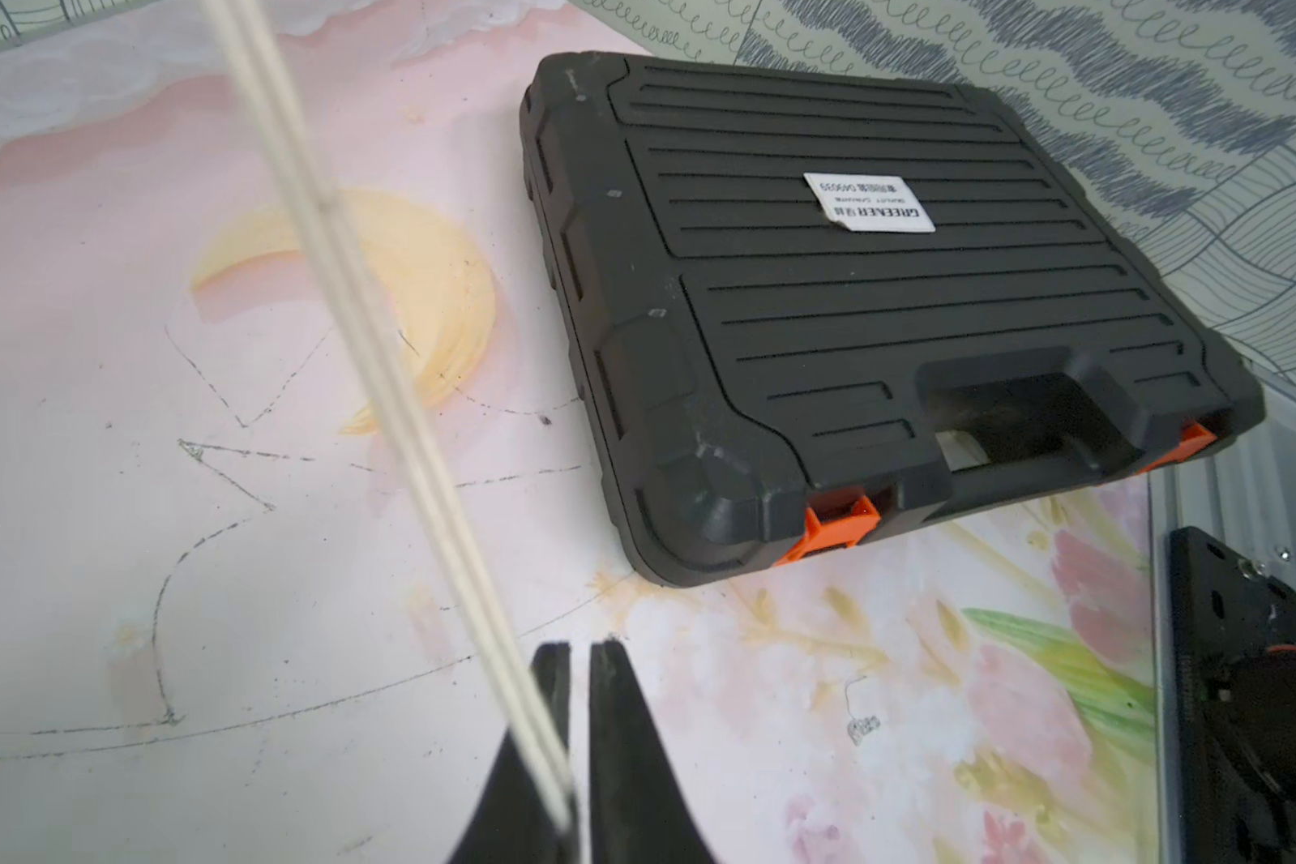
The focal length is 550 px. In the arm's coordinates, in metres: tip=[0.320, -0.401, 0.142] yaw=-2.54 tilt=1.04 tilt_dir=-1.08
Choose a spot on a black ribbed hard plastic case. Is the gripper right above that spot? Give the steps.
Black ribbed hard plastic case: at (782, 348)
Spot straight below the gripper: (513, 706)
Offset right in the image: about 0.100 m
Offset up in the image: about 0.121 m
Image right, in the arm's axes = (cos(yaw), sin(yaw)) = (cos(-2.54), sin(-2.54)) = (-0.824, -0.566)
Image up, in the arm's axes = (-sin(yaw), cos(yaw)) = (0.566, -0.824)
Move = offset right * image right + offset up * image up = 0.100 * (-0.824, -0.566) + 0.121 * (0.566, -0.824) = (-0.014, -0.156) m
Goal = tip + move = (0.320, -0.401) + (-0.014, -0.156) = (0.306, -0.557) m
Length of the move = sqrt((-0.014)^2 + (-0.156)^2) = 0.157 m
Lined up (within 0.02 m)? 0.157 >= 0.02, so no
